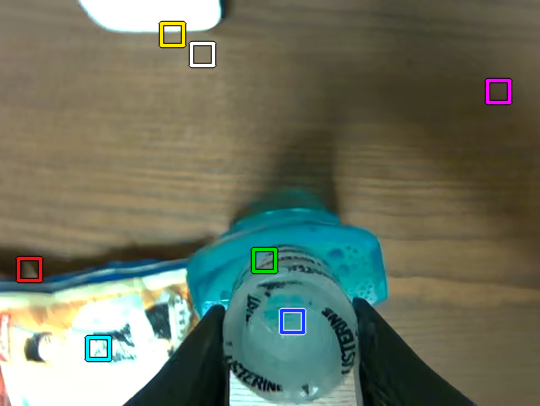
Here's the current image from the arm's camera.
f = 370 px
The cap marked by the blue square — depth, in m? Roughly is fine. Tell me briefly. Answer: Roughly 0.08 m from the viewpoint.
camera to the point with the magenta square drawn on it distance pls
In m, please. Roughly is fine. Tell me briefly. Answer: About 0.26 m from the camera.
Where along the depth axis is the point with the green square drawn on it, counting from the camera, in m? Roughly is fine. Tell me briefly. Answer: Somewhere near 0.09 m.
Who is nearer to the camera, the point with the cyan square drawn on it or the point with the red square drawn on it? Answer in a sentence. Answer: The point with the cyan square drawn on it sits closer.
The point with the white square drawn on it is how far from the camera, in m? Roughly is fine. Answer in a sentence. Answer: That's 0.27 m.
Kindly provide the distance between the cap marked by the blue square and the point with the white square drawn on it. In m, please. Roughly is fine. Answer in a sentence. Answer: It comes to 0.24 m.
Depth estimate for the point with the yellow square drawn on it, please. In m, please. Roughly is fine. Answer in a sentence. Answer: The camera is 0.27 m from the point with the yellow square drawn on it.
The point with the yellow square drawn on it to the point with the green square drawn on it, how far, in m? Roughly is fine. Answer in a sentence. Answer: The distance is about 0.23 m.
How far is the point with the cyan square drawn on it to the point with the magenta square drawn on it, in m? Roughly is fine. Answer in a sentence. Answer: I'd say 0.32 m.
